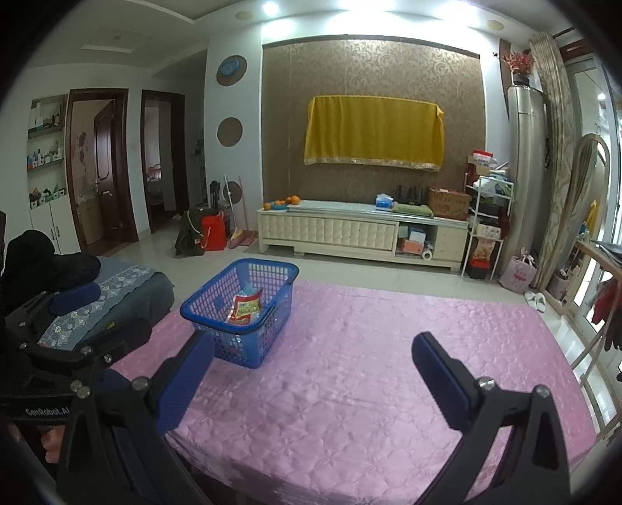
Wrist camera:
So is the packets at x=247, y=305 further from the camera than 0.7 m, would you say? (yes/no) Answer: No
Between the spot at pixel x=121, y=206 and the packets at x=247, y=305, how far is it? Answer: About 2.89 m
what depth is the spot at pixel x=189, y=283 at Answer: About 1.54 m
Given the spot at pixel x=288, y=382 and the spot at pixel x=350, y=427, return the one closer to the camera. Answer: The spot at pixel x=350, y=427
